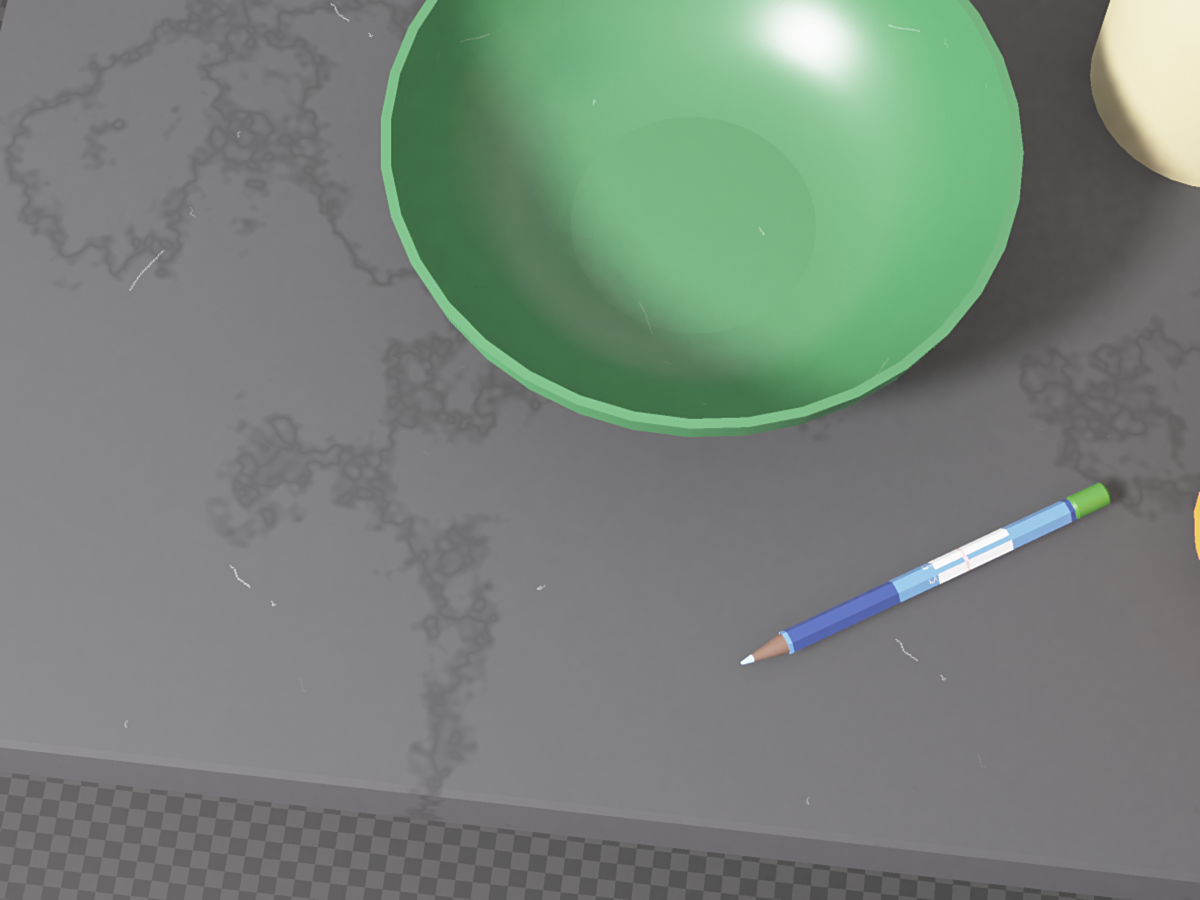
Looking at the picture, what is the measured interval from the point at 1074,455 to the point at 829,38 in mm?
157

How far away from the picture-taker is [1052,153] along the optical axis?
889mm

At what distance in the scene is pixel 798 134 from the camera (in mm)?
884

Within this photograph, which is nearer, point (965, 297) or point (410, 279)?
point (965, 297)

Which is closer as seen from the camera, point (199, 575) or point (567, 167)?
point (199, 575)

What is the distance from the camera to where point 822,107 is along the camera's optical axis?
88.4 cm

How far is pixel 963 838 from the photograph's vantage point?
2.610 ft

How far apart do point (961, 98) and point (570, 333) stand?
142mm

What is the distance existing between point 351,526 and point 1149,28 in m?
0.29

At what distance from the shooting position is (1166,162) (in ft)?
2.88

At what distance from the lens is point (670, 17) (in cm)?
88.8

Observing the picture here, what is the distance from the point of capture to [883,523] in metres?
0.83

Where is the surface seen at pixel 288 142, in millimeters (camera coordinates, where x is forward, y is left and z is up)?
(886, 101, 100)

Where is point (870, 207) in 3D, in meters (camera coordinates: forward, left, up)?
(0.870, -0.086, 0.077)

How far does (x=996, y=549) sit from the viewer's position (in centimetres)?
82.5

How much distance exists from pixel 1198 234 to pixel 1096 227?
33 mm

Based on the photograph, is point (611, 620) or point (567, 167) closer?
point (611, 620)
